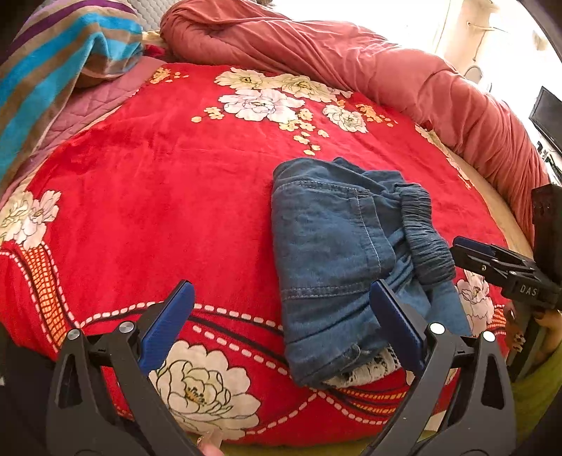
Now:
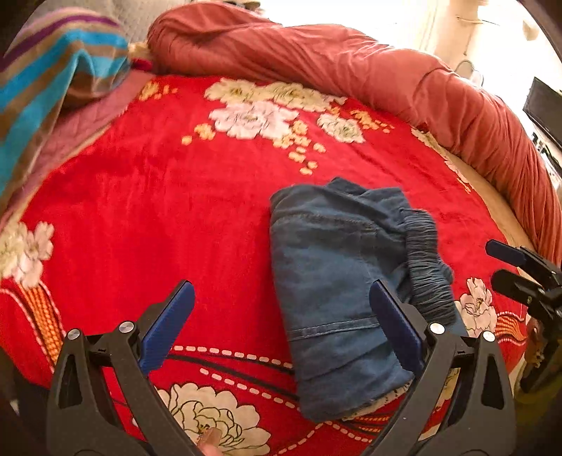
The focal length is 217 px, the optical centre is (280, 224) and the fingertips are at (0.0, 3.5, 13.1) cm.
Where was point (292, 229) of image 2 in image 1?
[292, 194]
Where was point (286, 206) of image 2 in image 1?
[288, 175]
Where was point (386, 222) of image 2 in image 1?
[382, 192]
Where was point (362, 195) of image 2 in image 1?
[361, 173]
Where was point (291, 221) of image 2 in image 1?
[292, 187]
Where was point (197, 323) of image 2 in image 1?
[196, 280]
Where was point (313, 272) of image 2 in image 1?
[311, 233]
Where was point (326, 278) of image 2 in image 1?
[324, 241]
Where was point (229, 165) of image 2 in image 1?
[236, 142]
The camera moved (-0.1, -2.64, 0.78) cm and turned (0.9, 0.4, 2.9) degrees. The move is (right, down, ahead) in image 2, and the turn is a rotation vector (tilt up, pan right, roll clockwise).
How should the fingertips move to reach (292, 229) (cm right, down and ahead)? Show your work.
Match in image 1: (292, 194)
Lens distortion: small
Without the rotation = (292, 194) rotated by (-0.9, -0.4, -2.9) degrees = (289, 197)
Disparity in y = 197 - 229 = -32 px
Pixels from centre = 197 - 224 = -27 px
Depth = (focal length × move down - pixels from centre × move ahead) / disparity = (217 × (-2.64) - (-27) × 0.78) / (-32) = (-572.88 - (-21.06)) / (-32) = -551.82 / (-32) = 17.2 cm
Right of the camera = (x - centre x) × depth / focal length = (292 - 280) × 17.2 / 217 = 1.0 cm
Down from the camera = (y - centre y) × depth / focal length = (229 - 224) × 17.2 / 217 = 0.4 cm
From the fingertips = (right, down, depth) - fingertips = (1.0, 0.4, 17.2) - (0.0, 3.5, 13.1) = (1.0, -3.1, 4.1) cm
Between the fingers? no
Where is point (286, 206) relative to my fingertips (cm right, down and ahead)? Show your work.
Match in image 1: (288, 175)
Lens distortion: small
Without the rotation = (288, 175) rotated by (-0.9, -0.4, -2.9) degrees = (284, 178)
Disparity in y = 178 - 206 = -28 px
Pixels from centre = 178 - 224 = -46 px
Depth = (focal length × move down - pixels from centre × move ahead) / disparity = (217 × (-2.64) - (-46) × 0.78) / (-28) = (-572.88 - (-35.88)) / (-28) = -537 / (-28) = 19.2 cm
Right of the camera = (x - centre x) × depth / focal length = (286 - 280) × 19.2 / 217 = 0.5 cm
Down from the camera = (y - centre y) × depth / focal length = (206 - 224) × 19.2 / 217 = -1.6 cm
From the fingertips = (right, down, depth) - fingertips = (0.5, -1.6, 19.2) - (0.0, 3.5, 13.1) = (0.5, -5.1, 6.1) cm
Between the fingers? no
